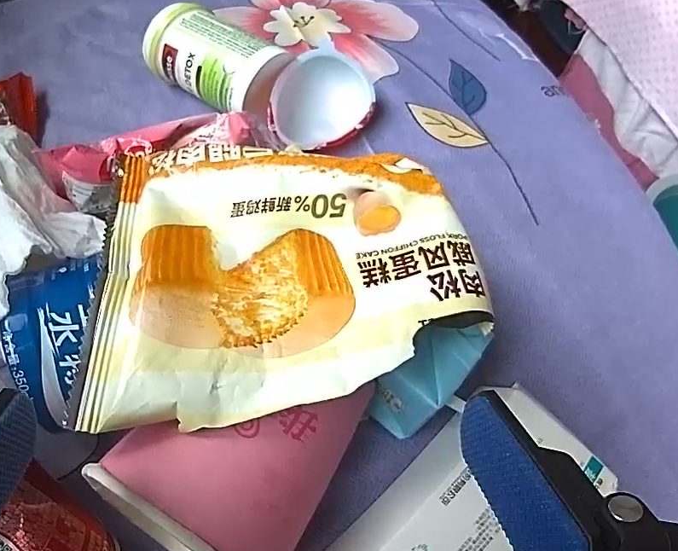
[request] Which one is less deep in the scene, the point at (397, 438) or the point at (216, 316)?
[reply] point at (216, 316)
[request] Compute the depth of the point at (89, 77) in camera coordinates. Use centimeters. Digits only.
[reply] 31.7
[request] camera to the point at (28, 476) distance pls
Use centimeters. Digits only.
[reply] 12.9
[request] Give me the depth of the point at (619, 123). Use centimeters. Digits only.
[reply] 63.7
